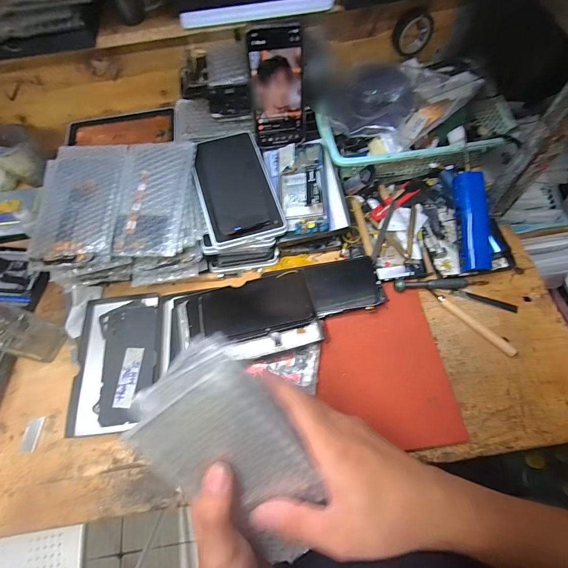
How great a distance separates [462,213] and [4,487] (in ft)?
2.186

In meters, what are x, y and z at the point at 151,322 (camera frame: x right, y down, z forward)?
(-0.187, 0.055, 0.450)

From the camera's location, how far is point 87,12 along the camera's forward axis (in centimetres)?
37.2

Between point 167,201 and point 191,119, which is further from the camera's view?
point 191,119

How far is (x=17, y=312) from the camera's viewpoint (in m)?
0.391

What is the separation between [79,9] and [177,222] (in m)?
0.253

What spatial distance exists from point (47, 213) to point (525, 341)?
2.042 ft

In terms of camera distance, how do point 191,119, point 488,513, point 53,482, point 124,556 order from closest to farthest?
1. point 488,513
2. point 53,482
3. point 191,119
4. point 124,556

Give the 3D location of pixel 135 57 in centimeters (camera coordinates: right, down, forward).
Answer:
(-21.4, -32.5, 46.0)

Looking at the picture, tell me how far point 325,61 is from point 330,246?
0.875 ft

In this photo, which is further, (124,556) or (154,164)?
(124,556)

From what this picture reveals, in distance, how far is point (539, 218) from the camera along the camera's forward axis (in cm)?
57.8

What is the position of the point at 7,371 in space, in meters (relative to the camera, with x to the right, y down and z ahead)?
(-0.373, 0.118, 0.433)

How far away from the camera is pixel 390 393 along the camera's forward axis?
38.5 cm

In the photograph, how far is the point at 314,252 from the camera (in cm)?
48.2

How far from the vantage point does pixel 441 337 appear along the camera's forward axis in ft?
1.359

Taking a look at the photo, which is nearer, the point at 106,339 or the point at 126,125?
the point at 106,339

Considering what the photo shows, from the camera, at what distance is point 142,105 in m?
0.523

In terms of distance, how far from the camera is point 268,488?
0.803ft

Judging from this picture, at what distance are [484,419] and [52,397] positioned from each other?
0.540m

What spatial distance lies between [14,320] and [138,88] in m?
0.378

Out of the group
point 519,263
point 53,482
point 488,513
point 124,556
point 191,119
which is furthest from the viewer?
point 124,556

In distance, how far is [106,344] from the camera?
17.57 inches
